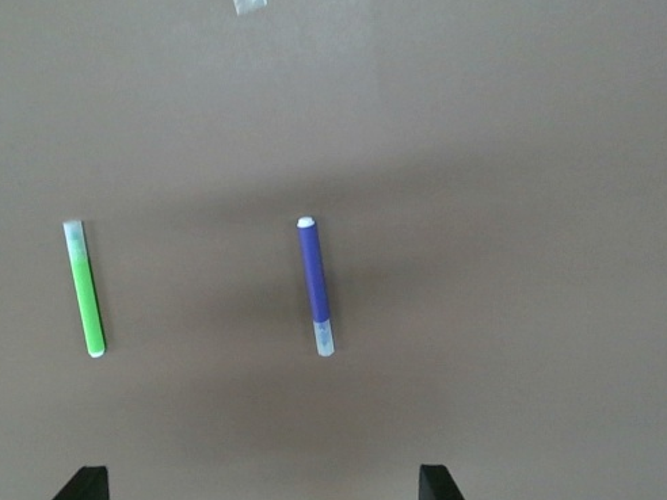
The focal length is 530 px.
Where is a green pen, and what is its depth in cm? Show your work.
Position in the image: (87, 289)
Opposite edges: (72, 221), (98, 357)
Apparent size = √((98 - 72)² + (357 - 221)²) = 138 px
Actual size ≈ 13.3 cm
Depth = focal length × actual size / apparent size = 530 × 13.3 / 138 = 51.1 cm
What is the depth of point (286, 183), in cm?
44.4
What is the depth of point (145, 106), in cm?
42.2
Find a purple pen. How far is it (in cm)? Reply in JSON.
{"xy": [317, 286], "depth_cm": 46.7}
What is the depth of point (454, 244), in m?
0.46
